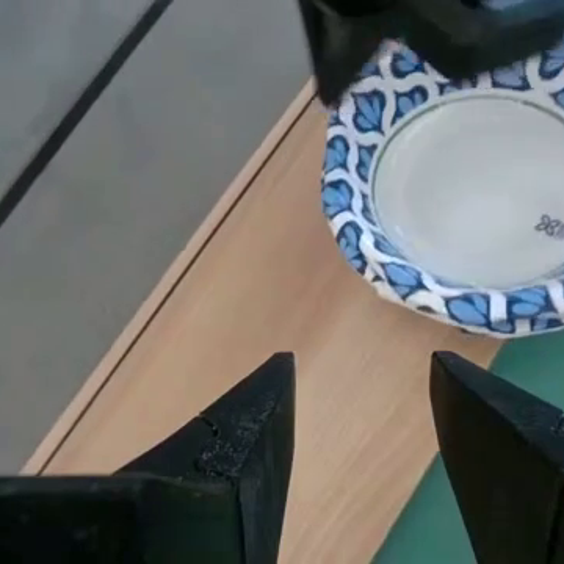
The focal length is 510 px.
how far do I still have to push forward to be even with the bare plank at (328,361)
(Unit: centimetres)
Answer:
18.1 cm.
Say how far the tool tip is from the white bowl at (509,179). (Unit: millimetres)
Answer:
234 mm.
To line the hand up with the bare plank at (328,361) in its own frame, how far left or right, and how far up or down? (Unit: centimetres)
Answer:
0.4 cm left and 9.3 cm down.
